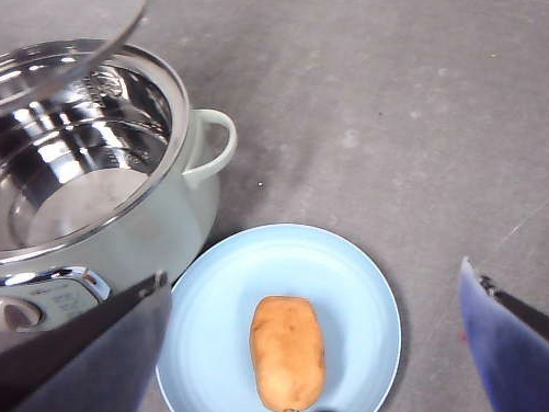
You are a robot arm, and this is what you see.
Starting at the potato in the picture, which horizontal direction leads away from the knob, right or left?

Right.

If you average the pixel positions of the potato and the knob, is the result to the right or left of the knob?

Right.

